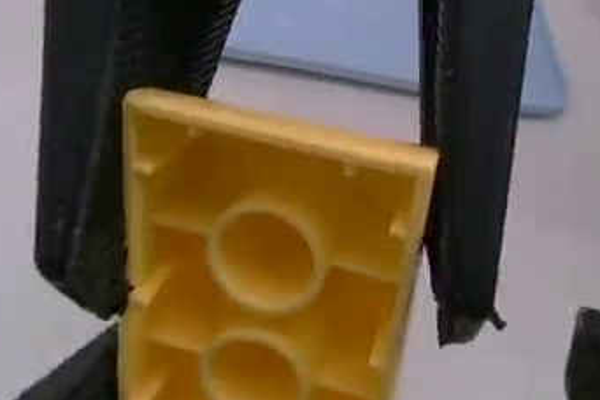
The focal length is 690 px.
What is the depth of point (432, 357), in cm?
34.1
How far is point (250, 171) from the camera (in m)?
0.07
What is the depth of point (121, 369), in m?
0.08
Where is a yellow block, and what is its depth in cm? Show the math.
Position in the image: (260, 309)
Edges: (130, 285), (405, 335)
Span in pixels = √((405 - 130)² + (335 - 285)²) = 280 px
Physical span ≈ 3.0 cm
Depth = focal length × physical span / span in pixels = 690 × 3.0 / 280 = 7.4 cm
